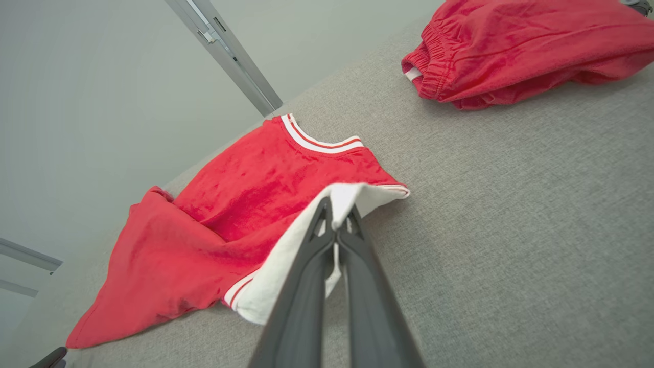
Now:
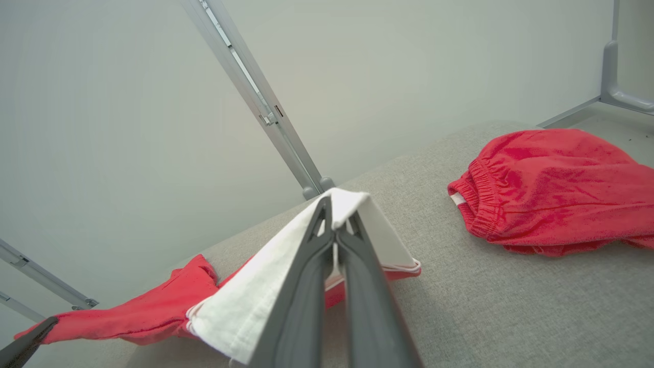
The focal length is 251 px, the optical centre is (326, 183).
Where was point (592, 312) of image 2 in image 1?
[543, 147]
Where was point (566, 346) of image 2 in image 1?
[516, 181]
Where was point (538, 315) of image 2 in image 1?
[489, 160]
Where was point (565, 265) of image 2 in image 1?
[517, 112]
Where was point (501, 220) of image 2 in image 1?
[452, 72]
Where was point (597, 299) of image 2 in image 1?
[548, 135]
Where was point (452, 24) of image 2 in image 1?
out of view
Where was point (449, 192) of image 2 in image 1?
[404, 70]
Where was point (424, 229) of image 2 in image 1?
[378, 110]
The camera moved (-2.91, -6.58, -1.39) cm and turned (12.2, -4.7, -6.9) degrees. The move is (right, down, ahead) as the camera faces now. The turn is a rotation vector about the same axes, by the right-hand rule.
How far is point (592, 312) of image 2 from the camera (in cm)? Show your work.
Match in image 1: (543, 147)
Lens distortion: too large to triangulate
Depth ≈ 17.4 cm
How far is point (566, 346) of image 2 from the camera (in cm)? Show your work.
Match in image 1: (516, 181)
Lens distortion: too large to triangulate
Depth ≈ 16.7 cm
